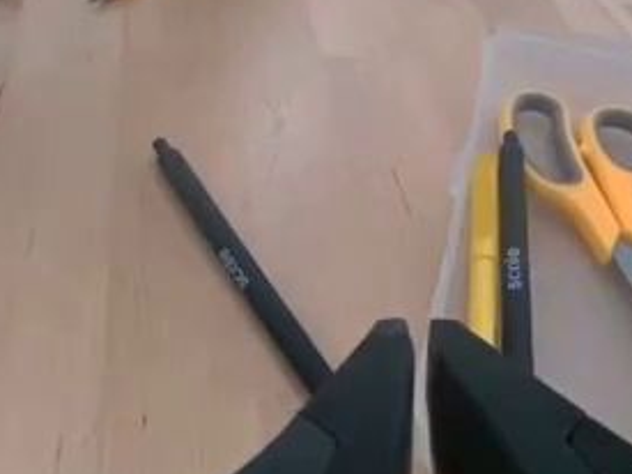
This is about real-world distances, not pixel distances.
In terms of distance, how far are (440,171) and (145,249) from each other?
125 mm

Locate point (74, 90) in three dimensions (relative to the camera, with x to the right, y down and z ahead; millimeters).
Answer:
(-104, -63, 325)

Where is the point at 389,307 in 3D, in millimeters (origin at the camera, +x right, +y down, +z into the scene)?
(26, 25, 260)

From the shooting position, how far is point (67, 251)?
0.264 meters

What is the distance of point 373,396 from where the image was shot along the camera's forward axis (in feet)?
0.254

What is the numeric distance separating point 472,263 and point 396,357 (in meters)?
0.182

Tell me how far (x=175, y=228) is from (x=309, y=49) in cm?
13.4

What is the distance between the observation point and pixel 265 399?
0.758 ft

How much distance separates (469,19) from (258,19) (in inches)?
4.52

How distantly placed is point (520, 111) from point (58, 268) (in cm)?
20.4

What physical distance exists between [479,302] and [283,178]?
96mm

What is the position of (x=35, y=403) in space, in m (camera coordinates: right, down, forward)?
(-0.083, 0.049, 0.223)

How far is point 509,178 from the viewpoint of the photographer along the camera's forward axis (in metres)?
0.286

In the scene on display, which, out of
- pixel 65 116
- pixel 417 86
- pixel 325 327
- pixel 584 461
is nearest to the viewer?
pixel 584 461

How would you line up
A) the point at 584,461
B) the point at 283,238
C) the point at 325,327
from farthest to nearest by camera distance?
1. the point at 283,238
2. the point at 325,327
3. the point at 584,461

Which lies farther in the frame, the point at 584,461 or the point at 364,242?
the point at 364,242

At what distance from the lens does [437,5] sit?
1.327ft

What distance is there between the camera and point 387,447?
0.067 meters

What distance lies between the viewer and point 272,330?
0.805 ft

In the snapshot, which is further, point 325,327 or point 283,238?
point 283,238

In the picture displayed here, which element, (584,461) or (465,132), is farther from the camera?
(465,132)

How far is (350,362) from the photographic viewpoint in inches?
3.47

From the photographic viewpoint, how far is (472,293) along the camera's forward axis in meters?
0.256
